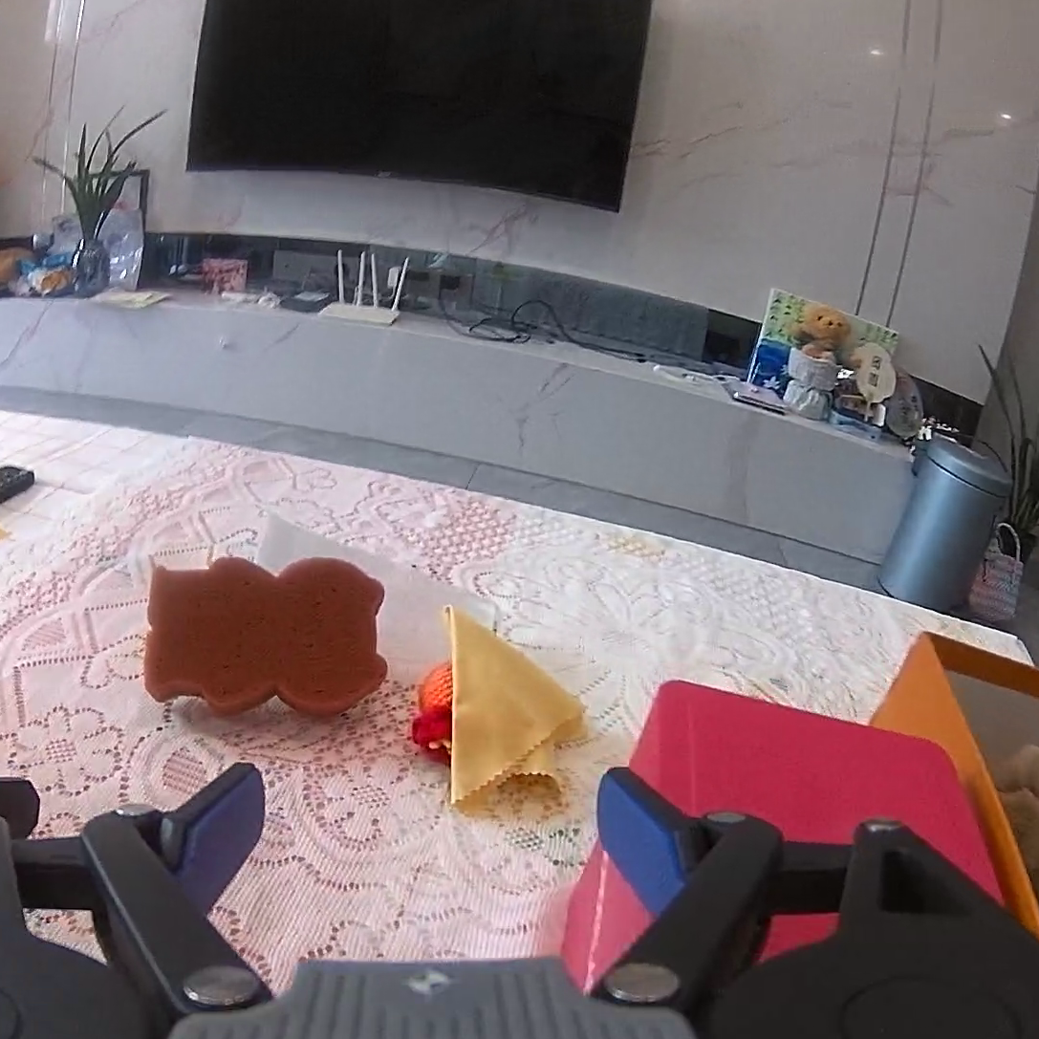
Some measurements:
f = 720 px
Q1. What's the real length of the reddish-brown sponge, longest dimension?
A1. 10.9 centimetres

Q2. 10 centimetres of clearance, enough for the reddish-brown sponge?
A2. yes

Q3. depth from camera for the orange-rimmed box
A3. 27.7 centimetres

Q4. Estimate the real-world distance between the yellow cloth near (511, 712) and the reddish-brown sponge near (235, 634).
A4. 13.2 centimetres

Q5. From this vantage point, how far off is the yellow cloth?
A5. 31.7 centimetres

